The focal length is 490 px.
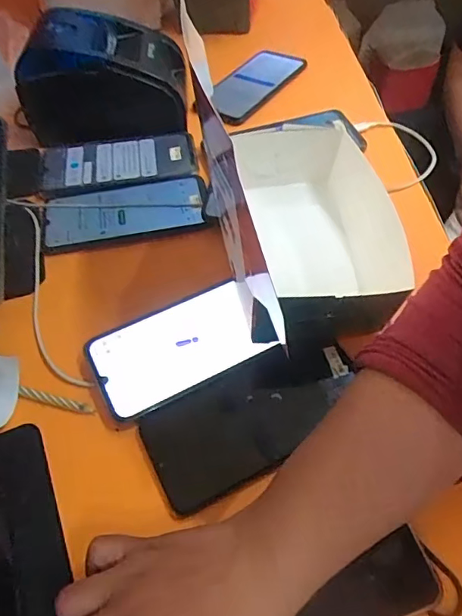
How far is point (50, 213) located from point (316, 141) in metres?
0.265

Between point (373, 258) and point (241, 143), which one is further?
point (373, 258)

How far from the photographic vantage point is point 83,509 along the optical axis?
342mm

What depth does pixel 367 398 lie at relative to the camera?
0.292 m

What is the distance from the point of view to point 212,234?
0.475m

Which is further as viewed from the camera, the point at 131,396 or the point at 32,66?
the point at 32,66

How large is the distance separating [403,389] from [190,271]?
25.8 cm

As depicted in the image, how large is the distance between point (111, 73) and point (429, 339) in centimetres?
41.8

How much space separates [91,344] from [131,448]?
8.8 centimetres

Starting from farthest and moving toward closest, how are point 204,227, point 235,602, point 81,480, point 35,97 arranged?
point 35,97 → point 204,227 → point 81,480 → point 235,602

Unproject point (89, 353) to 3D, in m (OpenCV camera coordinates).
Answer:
(-0.111, 0.035, 0.385)

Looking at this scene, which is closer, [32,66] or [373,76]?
[32,66]

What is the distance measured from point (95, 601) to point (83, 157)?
0.431 metres

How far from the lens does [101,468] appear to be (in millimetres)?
353

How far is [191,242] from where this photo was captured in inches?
18.75

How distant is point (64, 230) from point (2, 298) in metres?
0.087

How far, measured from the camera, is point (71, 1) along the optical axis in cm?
72.4

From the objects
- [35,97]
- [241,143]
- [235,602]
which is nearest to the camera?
[235,602]

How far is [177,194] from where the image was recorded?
0.495 metres

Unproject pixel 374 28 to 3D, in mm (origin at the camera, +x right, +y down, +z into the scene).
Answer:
(408, -796, 1398)

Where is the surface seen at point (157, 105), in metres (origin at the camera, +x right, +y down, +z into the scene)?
(-0.084, -0.230, 0.558)

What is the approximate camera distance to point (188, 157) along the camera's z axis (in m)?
0.532

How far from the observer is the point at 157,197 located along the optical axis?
1.626ft
